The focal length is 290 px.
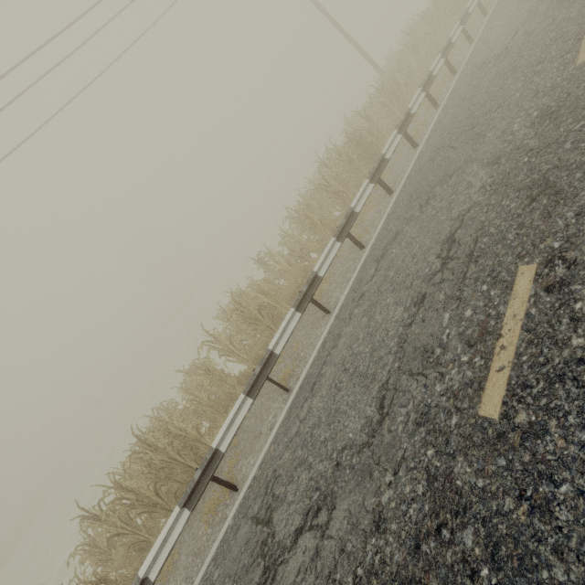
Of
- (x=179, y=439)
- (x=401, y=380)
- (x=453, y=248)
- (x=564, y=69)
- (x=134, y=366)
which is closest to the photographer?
(x=401, y=380)

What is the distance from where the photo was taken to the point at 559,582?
1.79 metres

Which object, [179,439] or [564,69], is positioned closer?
[564,69]

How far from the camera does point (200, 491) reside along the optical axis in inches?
199

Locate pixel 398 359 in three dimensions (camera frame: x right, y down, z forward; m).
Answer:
(1.43, 0.91, 3.95)

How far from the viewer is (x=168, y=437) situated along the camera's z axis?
6.60 m

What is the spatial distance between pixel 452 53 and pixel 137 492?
59.7 ft

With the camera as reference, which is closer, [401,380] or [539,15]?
[401,380]

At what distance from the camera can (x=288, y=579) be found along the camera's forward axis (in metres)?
3.29

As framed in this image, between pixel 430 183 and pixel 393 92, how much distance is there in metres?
8.06

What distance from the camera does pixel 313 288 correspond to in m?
6.49

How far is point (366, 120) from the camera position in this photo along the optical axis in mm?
10672

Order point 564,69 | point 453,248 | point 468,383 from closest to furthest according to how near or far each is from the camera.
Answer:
1. point 468,383
2. point 453,248
3. point 564,69

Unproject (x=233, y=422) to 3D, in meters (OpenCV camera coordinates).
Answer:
(-1.10, 2.44, 5.48)

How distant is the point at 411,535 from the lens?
8.42 feet

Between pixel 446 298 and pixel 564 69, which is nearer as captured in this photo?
pixel 446 298

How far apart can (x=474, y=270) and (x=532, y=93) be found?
13.2ft

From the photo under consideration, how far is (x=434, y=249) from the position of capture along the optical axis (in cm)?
477

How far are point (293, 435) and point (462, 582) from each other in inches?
118

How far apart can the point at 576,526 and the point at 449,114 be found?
9.05 m
